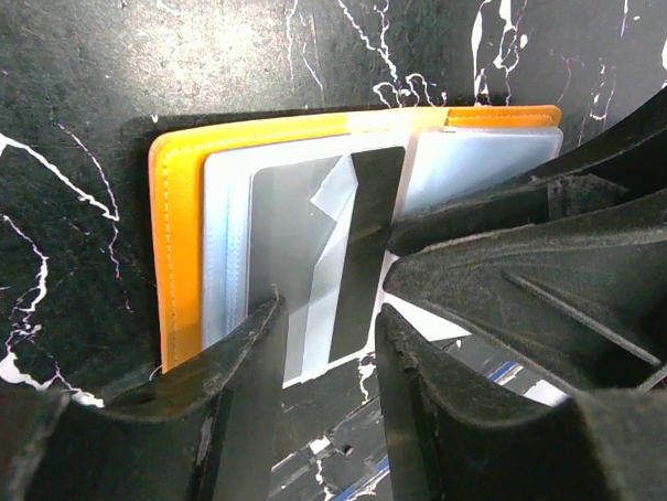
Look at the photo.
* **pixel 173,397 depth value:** 0.07 meters
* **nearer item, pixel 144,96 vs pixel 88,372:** pixel 144,96
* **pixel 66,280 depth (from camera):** 0.12 meters
